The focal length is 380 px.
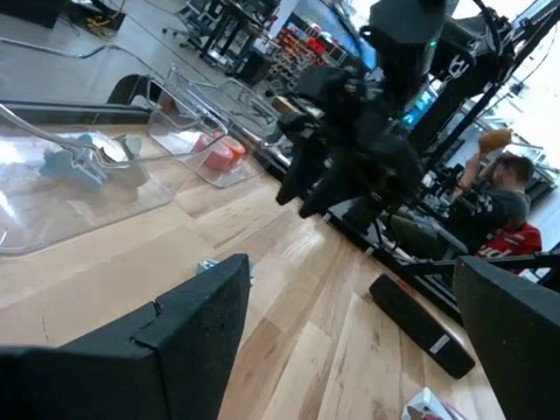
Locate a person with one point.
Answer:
[501, 204]

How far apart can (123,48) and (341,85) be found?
11.834 feet

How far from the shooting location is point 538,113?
4463mm

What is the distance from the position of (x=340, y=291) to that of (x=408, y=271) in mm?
322

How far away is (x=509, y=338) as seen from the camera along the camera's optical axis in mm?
76

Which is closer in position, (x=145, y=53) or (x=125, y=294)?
(x=125, y=294)

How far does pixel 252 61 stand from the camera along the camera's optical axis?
4.342 m

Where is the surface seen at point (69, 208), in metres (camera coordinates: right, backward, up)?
(-0.194, -0.369, 0.001)

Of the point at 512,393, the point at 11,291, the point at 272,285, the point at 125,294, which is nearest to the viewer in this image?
the point at 512,393

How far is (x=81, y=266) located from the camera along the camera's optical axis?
0.321m

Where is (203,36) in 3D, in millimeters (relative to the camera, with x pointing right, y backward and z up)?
(-883, -4536, 2030)

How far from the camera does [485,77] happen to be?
1.920 feet

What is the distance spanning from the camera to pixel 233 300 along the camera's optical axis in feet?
0.302

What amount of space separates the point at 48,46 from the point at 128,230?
9.398 feet

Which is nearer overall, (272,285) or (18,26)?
(272,285)

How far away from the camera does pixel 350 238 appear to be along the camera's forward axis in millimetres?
801

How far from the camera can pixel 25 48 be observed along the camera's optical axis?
2.425 metres

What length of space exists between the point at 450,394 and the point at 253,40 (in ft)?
14.501

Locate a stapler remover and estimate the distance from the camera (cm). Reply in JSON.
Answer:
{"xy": [72, 163], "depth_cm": 38.8}
